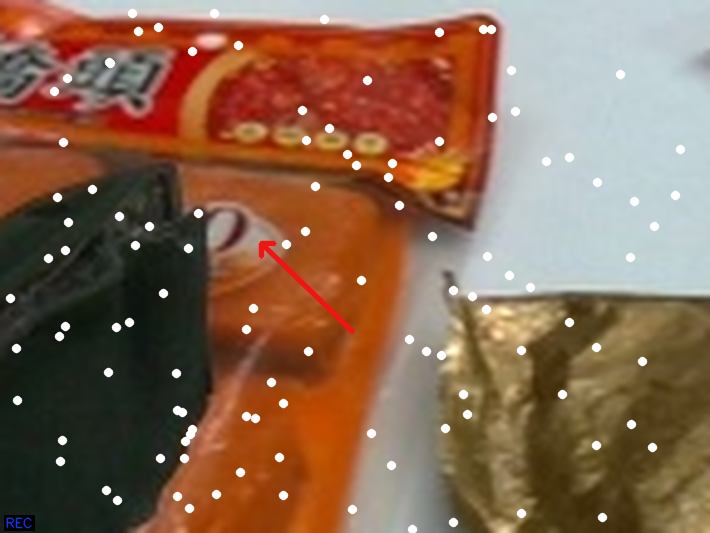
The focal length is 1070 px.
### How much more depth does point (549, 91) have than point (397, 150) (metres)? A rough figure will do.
0.05 m

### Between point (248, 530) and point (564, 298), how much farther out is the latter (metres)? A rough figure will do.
0.04 m

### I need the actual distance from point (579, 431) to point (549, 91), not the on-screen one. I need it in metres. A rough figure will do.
0.18 m

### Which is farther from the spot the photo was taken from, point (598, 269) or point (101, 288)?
Point (598, 269)

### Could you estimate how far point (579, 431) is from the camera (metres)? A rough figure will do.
0.22 m

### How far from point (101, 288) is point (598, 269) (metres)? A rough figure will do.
0.22 m

